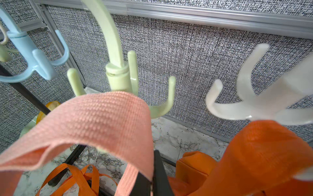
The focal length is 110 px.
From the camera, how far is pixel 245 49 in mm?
312

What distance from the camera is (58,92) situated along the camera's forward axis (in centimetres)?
67.5

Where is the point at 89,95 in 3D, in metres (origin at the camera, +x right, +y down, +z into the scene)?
(-0.043, 0.000, 0.074)

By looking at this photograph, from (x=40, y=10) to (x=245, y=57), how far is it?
2.732ft

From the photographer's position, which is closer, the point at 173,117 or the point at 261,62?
the point at 261,62

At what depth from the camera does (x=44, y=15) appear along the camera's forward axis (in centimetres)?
50.4

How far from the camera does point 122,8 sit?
13.26 inches

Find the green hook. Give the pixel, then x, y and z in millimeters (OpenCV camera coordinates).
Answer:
[118,76], at (-25, -13, 81)

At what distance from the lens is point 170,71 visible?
464mm

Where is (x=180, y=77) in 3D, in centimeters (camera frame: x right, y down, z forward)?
(11.9, -7.0, 46.4)

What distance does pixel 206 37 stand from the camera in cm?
33.2

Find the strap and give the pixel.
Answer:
[95, 118]

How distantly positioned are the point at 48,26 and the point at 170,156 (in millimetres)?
819

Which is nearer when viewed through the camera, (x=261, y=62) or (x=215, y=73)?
(x=261, y=62)

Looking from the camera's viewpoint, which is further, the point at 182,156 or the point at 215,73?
the point at 182,156

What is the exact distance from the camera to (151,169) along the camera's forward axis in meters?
0.069

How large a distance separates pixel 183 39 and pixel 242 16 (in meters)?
0.154

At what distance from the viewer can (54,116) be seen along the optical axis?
0.064 metres

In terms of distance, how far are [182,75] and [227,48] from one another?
0.171 m
